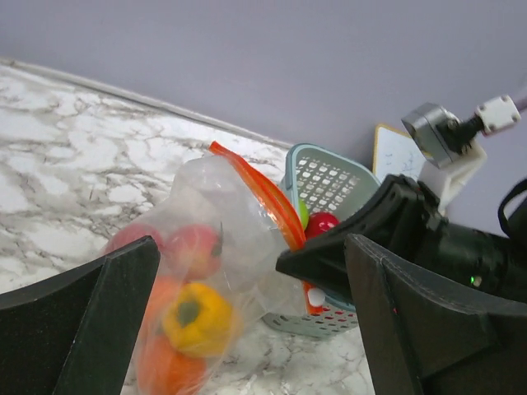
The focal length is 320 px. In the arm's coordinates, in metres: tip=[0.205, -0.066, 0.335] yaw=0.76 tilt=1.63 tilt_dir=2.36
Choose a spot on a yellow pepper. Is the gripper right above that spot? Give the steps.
Yellow pepper: pixel (200, 324)
Going straight down, the gripper lands at: (145, 385)
Error right in the image ≈ 0.030 m
Error up in the image ≈ 0.040 m
Image right, in the arm's axes = (cos(yaw), sin(yaw)) = (cos(0.76), sin(0.76)) = (0.725, 0.689)
Image up, in the arm's axes = (-sin(yaw), cos(yaw)) = (-0.689, 0.725)
Move = error right × image right + error up × image up = 0.030 × (0.725, 0.689) + 0.040 × (-0.689, 0.725) = (-0.006, 0.050) m
New position = tip + move = (0.205, -0.066) + (-0.006, 0.050) = (0.199, -0.016) m
Distance to move = √((-0.006)² + 0.050²) = 0.050 m
Lined up (within 0.02 m)? 0.050 ≥ 0.02, so no
